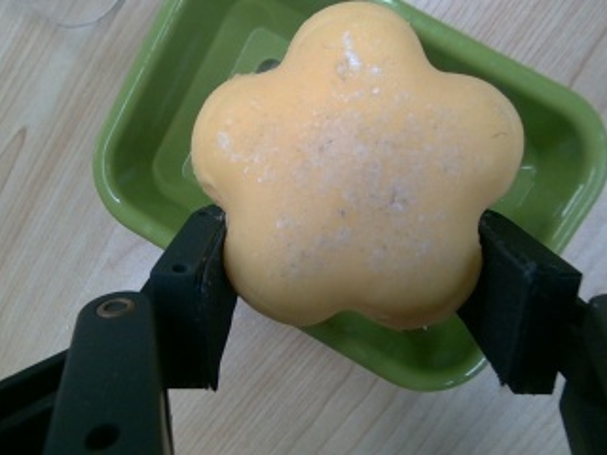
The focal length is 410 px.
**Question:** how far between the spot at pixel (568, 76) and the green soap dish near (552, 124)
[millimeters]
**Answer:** 42 mm

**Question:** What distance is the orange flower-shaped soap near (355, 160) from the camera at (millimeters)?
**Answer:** 72 mm

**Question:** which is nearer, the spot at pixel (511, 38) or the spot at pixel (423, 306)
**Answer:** The spot at pixel (423, 306)

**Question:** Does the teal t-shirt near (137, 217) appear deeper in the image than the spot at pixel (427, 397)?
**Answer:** Can't see any teal t-shirt

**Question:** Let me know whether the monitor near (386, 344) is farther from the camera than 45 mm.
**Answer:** Can't see any monitor

